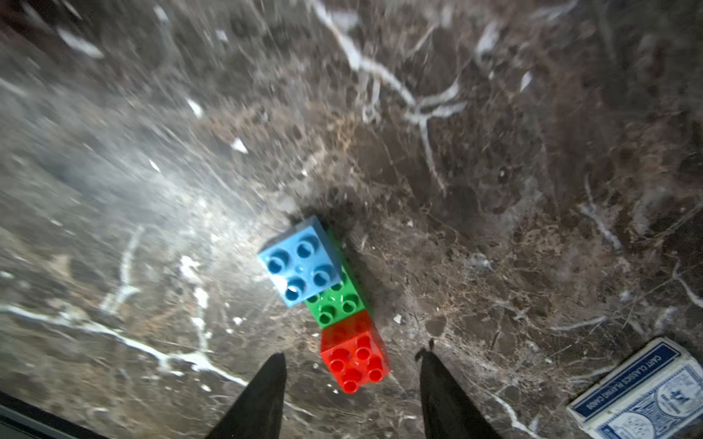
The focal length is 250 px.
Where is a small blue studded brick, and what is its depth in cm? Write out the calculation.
Pixel: (301, 261)
Edge pixels: (285, 233), (319, 292)
Size in pixels = √((319 − 285)² + (292 − 233)²) = 68 px
Real size ≈ 3.3 cm
Depth = focal length × real size ÷ size in pixels = 250 × 3.3 ÷ 68 = 12.1 cm
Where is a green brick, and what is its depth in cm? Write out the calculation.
Pixel: (340, 300)
Edge pixels: (308, 308), (354, 284)
Size in pixels = √((354 − 308)² + (308 − 284)²) = 52 px
Real size ≈ 3.2 cm
Depth = focal length × real size ÷ size in pixels = 250 × 3.2 ÷ 52 = 15.4 cm
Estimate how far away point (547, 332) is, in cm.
19.1
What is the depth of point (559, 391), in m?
0.211
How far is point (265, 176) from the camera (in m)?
0.147
